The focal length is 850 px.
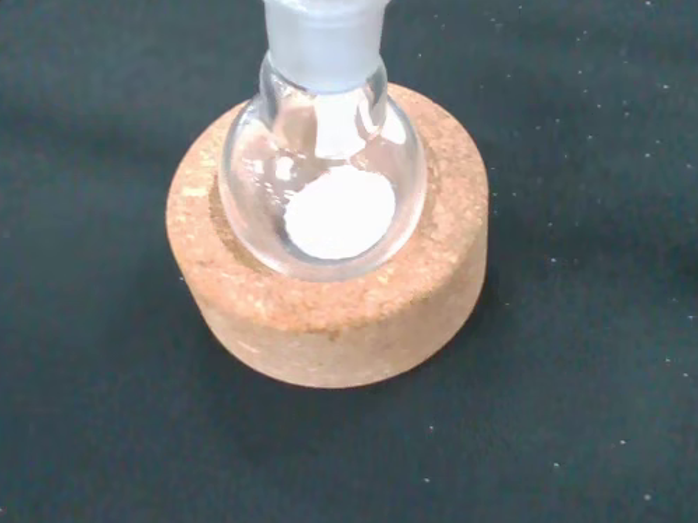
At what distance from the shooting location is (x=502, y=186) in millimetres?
240

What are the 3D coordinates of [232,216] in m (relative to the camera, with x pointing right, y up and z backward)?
(-0.027, 0.011, -0.198)

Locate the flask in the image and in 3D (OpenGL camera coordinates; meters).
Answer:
(321, 176), at (-0.006, 0.019, -0.186)

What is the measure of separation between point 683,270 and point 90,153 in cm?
17.3

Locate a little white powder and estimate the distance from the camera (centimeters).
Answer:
(339,214), 19.0 centimeters

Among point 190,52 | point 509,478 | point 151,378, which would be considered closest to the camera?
point 509,478

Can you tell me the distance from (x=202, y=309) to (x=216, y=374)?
0.017 metres

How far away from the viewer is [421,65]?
27.0 cm

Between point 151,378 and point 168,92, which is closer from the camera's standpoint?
point 151,378

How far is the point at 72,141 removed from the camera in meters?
0.264

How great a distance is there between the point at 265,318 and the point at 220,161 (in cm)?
4.0

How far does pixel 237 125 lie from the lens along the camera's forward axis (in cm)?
19.3

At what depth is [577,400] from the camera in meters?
0.202

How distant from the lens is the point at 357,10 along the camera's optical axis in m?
0.156

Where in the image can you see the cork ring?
(330, 329)

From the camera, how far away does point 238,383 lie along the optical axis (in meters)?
0.212

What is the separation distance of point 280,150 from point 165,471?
3.16 inches

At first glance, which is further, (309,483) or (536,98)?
(536,98)

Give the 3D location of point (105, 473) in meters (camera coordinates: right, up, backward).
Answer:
(-0.057, -0.050, -0.202)

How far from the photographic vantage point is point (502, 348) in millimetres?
211
